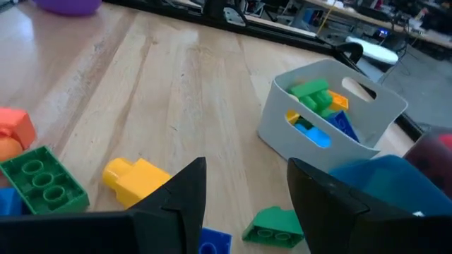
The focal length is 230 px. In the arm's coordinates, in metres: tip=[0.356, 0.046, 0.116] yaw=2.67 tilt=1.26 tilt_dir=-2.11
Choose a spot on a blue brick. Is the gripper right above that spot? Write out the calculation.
Blue brick: pixel (215, 239)
Where the gripper would land: below the image
Gap right in the image ≈ 0.000 m
Gap up in the image ≈ 0.009 m
Image right, in the arm's axes = (cos(yaw), sin(yaw)) = (cos(2.67), sin(2.67)) = (-0.891, 0.454)
Image up, in the arm's axes = (-sin(yaw), cos(yaw)) = (-0.454, -0.891)
Move = gap right × image right + gap up × image up = 0.000 × (-0.891, 0.454) + 0.009 × (-0.454, -0.891) = (-0.004, -0.008) m
Goal = tip + move = (0.356, 0.046) + (-0.004, -0.008) = (0.352, 0.038) m
Length of the move = √((-0.004)² + (-0.008)²) = 0.009 m
Lined up (within 0.02 m)? 0.009 < 0.02, so yes
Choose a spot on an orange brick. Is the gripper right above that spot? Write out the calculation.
Orange brick: pixel (16, 125)
Where the gripper would land: below the image
Gap right in the image ≈ -0.176 m
Gap up in the image ≈ 0.074 m
Image right, in the arm's axes = (cos(yaw), sin(yaw)) = (cos(2.67), sin(2.67)) = (-0.891, 0.454)
Image up, in the arm's axes = (-sin(yaw), cos(yaw)) = (-0.454, -0.891)
Move = gap right × image right + gap up × image up = -0.176 × (-0.891, 0.454) + 0.074 × (-0.454, -0.891) = (0.123, -0.146) m
Goal = tip + move = (0.356, 0.046) + (0.123, -0.146) = (0.479, -0.100) m
Length of the move = √(0.123² + (-0.146)²) = 0.191 m
Lined up (within 0.02 m)? 0.191 ≥ 0.02, so no
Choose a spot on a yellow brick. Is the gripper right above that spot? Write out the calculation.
Yellow brick: pixel (135, 179)
Where the gripper would land: below the image
Gap right in the image ≈ -0.069 m
Gap up in the image ≈ 0.043 m
Image right, in the arm's axes = (cos(yaw), sin(yaw)) = (cos(2.67), sin(2.67)) = (-0.891, 0.454)
Image up, in the arm's axes = (-sin(yaw), cos(yaw)) = (-0.454, -0.891)
Move = gap right × image right + gap up × image up = -0.069 × (-0.891, 0.454) + 0.043 × (-0.454, -0.891) = (0.042, -0.070) m
Goal = tip + move = (0.356, 0.046) + (0.042, -0.070) = (0.398, -0.024) m
Length of the move = √(0.042² + (-0.070)²) = 0.082 m
Lined up (within 0.02 m)? 0.082 ≥ 0.02, so no
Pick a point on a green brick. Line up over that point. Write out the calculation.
Green brick: pixel (52, 193)
Where the gripper would land: below the image
Gap right in the image ≈ -0.125 m
Gap up in the image ≈ 0.026 m
Image right, in the arm's axes = (cos(yaw), sin(yaw)) = (cos(2.67), sin(2.67)) = (-0.891, 0.454)
Image up, in the arm's axes = (-sin(yaw), cos(yaw)) = (-0.454, -0.891)
Move = gap right × image right + gap up × image up = -0.125 × (-0.891, 0.454) + 0.026 × (-0.454, -0.891) = (0.100, -0.080) m
Goal = tip + move = (0.356, 0.046) + (0.100, -0.080) = (0.456, -0.034) m
Length of the move = √(0.100² + (-0.080)²) = 0.128 m
Lined up already (within 0.02 m)? 0.128 ≥ 0.02, so no
